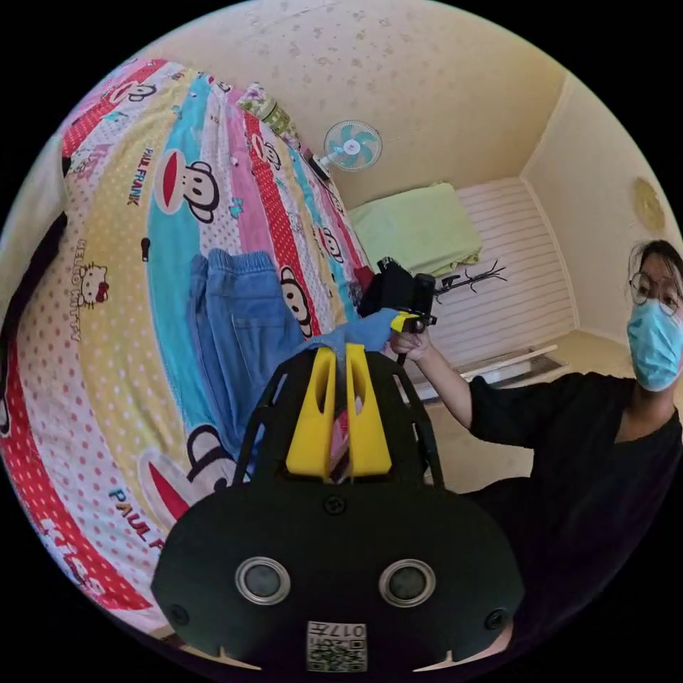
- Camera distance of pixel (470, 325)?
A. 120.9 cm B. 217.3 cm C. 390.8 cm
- B
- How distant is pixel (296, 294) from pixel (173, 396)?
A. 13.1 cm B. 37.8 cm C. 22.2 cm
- B
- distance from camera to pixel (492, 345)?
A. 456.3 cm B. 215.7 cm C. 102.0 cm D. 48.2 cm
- B
